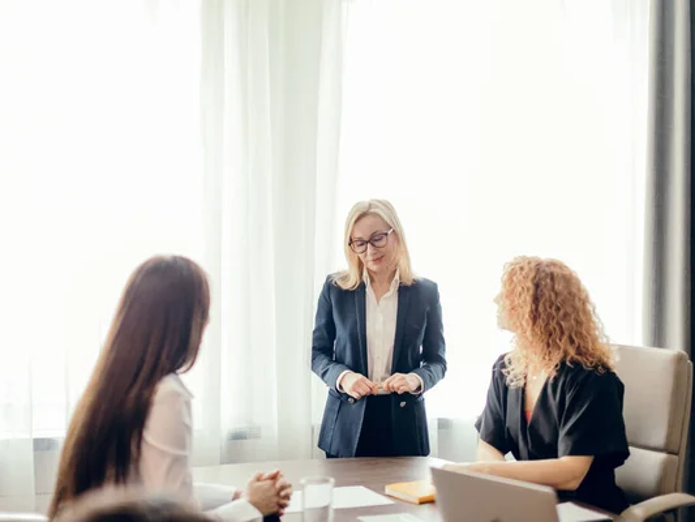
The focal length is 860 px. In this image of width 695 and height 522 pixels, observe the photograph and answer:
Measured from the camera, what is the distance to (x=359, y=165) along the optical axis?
11.3 feet

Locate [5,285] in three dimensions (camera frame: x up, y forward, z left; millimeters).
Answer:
(-83, 2952, 1171)

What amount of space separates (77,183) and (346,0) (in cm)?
125

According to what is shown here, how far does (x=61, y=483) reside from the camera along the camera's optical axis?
1640 mm

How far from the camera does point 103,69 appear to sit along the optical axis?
308cm

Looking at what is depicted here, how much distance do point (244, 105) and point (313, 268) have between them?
67cm

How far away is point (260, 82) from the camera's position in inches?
128

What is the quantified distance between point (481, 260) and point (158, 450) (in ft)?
7.27

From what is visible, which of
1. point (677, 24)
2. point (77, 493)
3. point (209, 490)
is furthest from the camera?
point (677, 24)

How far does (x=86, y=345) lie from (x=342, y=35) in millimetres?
1514

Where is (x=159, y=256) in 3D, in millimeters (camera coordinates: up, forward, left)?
(9, 1772, 387)

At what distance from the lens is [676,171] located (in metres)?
3.70

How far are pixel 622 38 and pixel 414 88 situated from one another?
3.38 ft

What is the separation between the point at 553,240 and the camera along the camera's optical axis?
3752 mm

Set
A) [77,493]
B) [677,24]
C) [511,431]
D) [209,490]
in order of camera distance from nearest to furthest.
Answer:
1. [77,493]
2. [209,490]
3. [511,431]
4. [677,24]

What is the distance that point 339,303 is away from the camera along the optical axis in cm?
293

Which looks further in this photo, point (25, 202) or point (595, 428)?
point (25, 202)

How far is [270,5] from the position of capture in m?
3.30

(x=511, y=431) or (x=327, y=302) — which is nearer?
(x=511, y=431)

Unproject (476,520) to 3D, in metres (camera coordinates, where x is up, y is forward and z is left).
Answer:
(-0.48, 1.60, -0.24)

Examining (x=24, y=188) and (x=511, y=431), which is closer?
(x=511, y=431)

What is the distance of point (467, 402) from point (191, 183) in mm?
1457

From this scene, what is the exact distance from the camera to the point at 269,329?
3.27 meters
